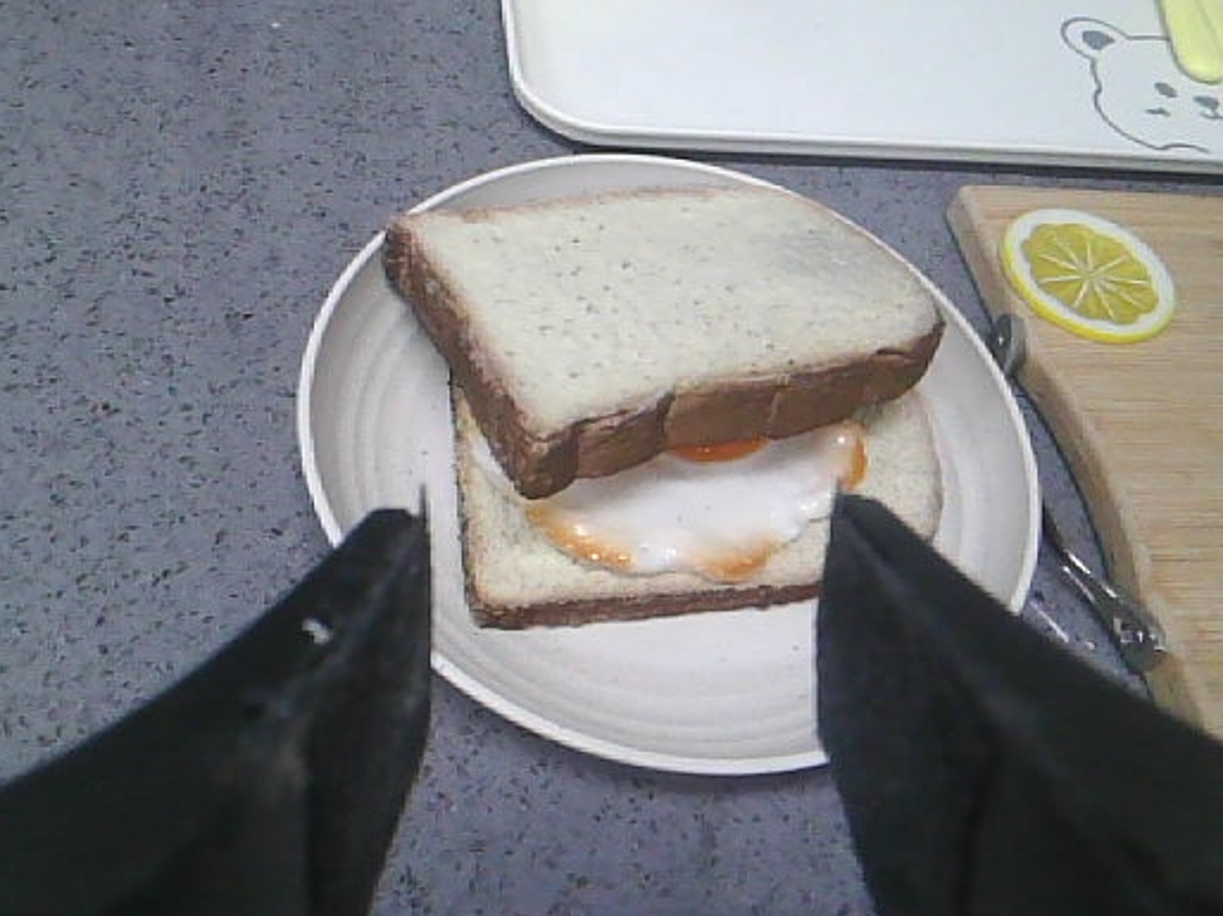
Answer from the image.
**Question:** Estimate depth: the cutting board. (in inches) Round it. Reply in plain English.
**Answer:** I'd estimate 14 inches.

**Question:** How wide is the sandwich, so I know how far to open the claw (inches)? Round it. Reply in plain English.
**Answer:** roughly 5 inches

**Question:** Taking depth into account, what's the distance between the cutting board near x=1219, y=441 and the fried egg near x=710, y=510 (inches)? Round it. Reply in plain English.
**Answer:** That's roughly 7 inches.

